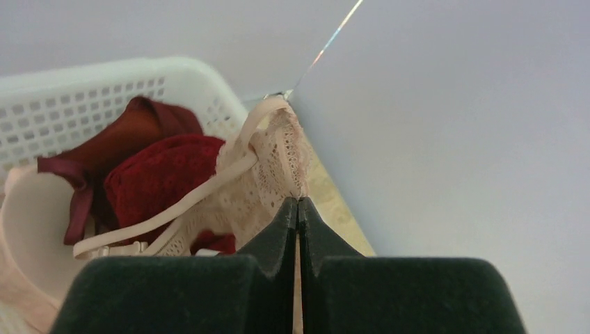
the spot at x=111, y=17 or the spot at x=565, y=284 nearer to camera
Use a full sentence.
=> Between the spot at x=111, y=17 and the spot at x=565, y=284, the lens is nearest to the spot at x=111, y=17.
Which lies at the greater depth: the spot at x=97, y=213 or the spot at x=462, y=182? Use a full sentence.
=> Ranking the spot at x=97, y=213 and the spot at x=462, y=182 by depth, the farther comes out as the spot at x=462, y=182.
In this picture, how far from the camera is the spot at x=206, y=151? Use a full sentence.
=> The spot at x=206, y=151 appears at a camera distance of 11.3 inches.
